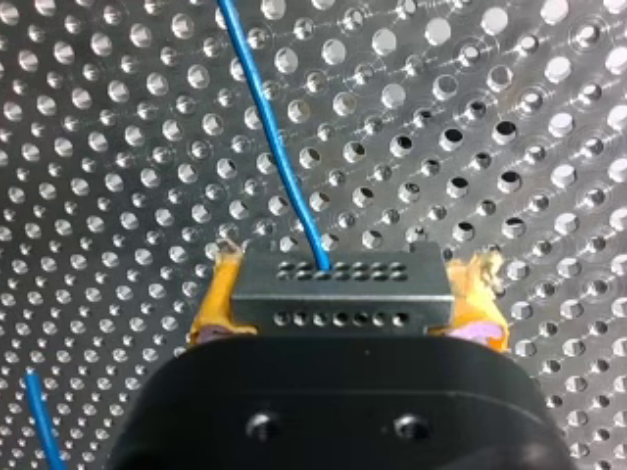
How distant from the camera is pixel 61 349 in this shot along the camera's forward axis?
35.5 centimetres

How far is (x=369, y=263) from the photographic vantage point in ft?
0.400

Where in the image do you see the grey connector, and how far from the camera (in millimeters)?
(337, 284), 116 millimeters

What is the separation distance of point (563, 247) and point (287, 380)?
0.191m

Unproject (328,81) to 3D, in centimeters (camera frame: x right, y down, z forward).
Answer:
(0.6, -6.1, 23.4)

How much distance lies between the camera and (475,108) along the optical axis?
8.76 inches

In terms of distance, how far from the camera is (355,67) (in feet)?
0.749

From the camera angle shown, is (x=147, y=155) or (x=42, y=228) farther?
(x=42, y=228)

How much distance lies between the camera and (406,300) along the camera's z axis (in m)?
0.111

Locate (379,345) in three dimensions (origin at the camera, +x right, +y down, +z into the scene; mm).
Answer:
(9, 16, 83)

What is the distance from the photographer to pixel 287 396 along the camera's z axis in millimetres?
75

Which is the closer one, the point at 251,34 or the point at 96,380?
the point at 251,34

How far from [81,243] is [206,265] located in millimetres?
70

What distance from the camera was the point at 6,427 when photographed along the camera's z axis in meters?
0.413

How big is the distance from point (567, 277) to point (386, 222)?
0.079 meters

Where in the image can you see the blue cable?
[267, 126]

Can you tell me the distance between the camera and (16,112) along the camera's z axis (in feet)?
0.950

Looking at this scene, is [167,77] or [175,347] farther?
[175,347]

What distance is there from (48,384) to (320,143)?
0.249 meters
